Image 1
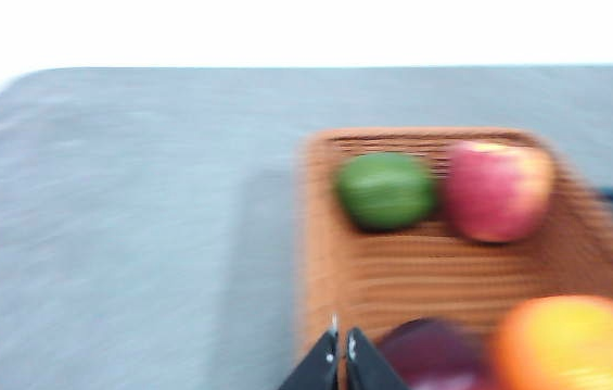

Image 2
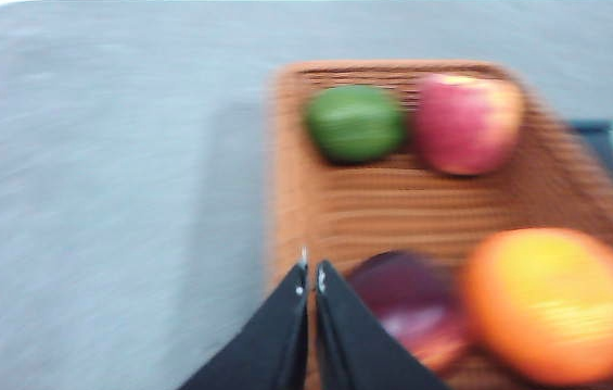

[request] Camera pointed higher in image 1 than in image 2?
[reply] yes
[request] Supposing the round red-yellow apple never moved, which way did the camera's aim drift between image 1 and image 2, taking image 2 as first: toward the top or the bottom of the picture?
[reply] the top
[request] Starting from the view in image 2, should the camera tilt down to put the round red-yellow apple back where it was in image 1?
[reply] no
